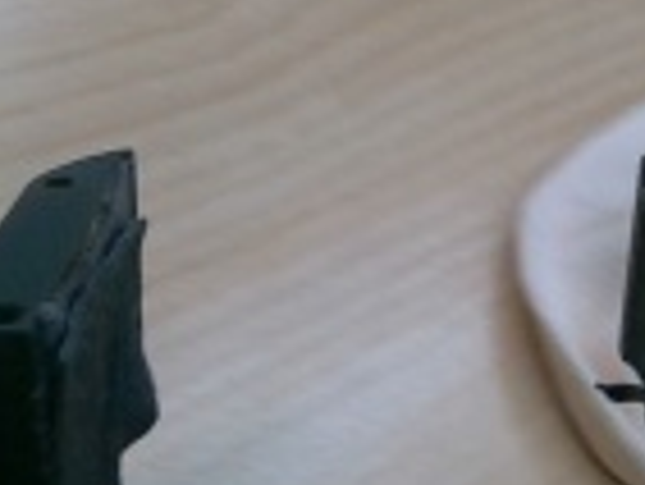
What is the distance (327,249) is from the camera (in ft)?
0.54

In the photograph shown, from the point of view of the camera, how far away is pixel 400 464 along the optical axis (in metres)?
0.14

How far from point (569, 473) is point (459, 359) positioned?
0.077 ft

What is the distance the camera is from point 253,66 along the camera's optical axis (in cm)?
18.5

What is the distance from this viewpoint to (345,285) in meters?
0.16

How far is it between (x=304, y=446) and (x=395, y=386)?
1.8cm

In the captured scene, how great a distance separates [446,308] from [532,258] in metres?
0.02

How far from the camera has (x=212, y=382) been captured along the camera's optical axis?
14.4 centimetres

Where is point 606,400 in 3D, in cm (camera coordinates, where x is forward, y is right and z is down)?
(15.4, 4.3, 2.4)

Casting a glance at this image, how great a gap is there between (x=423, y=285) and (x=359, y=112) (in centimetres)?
3.9

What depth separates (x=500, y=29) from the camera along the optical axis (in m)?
0.21

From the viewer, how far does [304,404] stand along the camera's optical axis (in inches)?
5.73

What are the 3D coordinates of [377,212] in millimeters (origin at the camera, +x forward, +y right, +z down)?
(171, 9, -5)

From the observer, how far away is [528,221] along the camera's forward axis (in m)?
0.18

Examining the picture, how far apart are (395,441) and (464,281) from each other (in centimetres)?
3.4

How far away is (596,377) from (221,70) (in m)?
0.09

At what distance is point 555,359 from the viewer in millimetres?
160

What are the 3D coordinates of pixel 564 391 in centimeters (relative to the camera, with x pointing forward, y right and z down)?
(15.8, 3.8, 2.3)
